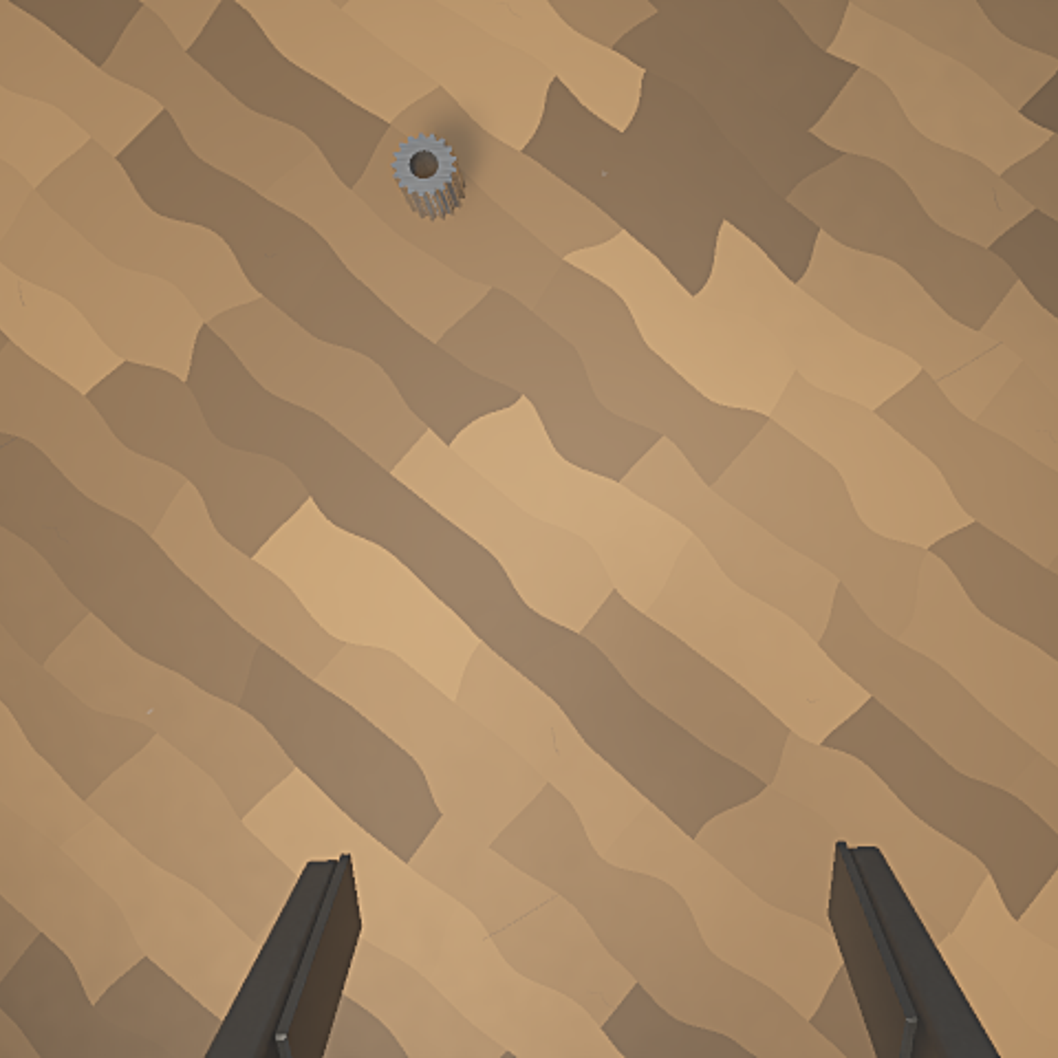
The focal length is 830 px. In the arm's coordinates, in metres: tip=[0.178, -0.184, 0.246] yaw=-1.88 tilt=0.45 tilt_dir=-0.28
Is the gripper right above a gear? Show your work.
Gear: pixel (424, 164)
Spot straight below the gripper: (599, 686)
Gap right in the picture ≈ -0.067 m
Gap up in the picture ≈ 0.221 m
Picture right, in the arm's axes = (cos(yaw), sin(yaw)) = (cos(-1.88), sin(-1.88)) = (-0.304, -0.953)
Picture up, in the arm's axes = (-sin(yaw), cos(yaw)) = (0.953, -0.304)
Move = gap right · picture right + gap up · picture up = -0.067 · (-0.304, -0.953) + 0.221 · (0.953, -0.304) = (0.231, -0.003) m
Goal = tip + move = (0.178, -0.184) + (0.231, -0.003) = (0.409, -0.187) m
Distance to move = √(0.231² + (-0.003)²) = 0.231 m
Lined up (within 0.02 m)? 0.231 ≥ 0.02, so no
